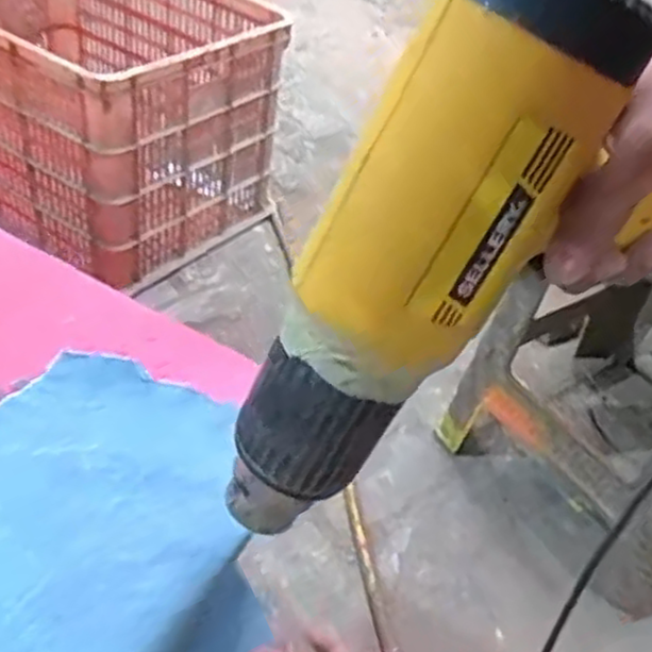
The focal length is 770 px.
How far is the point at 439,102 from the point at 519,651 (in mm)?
758

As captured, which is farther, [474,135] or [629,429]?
[629,429]

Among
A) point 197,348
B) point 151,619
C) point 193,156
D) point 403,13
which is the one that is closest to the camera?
point 151,619

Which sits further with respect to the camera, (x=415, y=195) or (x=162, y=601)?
(x=162, y=601)

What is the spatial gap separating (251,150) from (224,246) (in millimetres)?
179

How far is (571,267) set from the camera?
0.273 meters

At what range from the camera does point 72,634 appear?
1.144 feet

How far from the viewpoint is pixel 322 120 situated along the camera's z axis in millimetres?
1864

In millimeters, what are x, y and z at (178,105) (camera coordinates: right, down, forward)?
(-224, -336, 1175)

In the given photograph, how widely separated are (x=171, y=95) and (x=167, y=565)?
2.976 ft

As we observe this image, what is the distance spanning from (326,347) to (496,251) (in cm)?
6.8

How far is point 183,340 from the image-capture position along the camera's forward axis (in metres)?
0.491

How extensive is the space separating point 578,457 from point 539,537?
15.5 cm

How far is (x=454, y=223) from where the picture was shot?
0.241 m

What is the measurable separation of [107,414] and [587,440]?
35.96 inches

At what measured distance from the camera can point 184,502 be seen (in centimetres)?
40.3

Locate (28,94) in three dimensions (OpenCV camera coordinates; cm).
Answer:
(-42.7, -33.4, 111.7)

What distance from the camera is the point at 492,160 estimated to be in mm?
231

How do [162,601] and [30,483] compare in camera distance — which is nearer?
[162,601]

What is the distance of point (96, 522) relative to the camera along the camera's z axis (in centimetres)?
39.3

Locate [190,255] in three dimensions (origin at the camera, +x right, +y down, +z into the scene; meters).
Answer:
(-0.238, -0.125, 1.373)

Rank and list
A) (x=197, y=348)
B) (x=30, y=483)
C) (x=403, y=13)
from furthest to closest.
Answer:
1. (x=403, y=13)
2. (x=197, y=348)
3. (x=30, y=483)

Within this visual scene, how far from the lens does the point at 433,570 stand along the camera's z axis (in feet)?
3.126
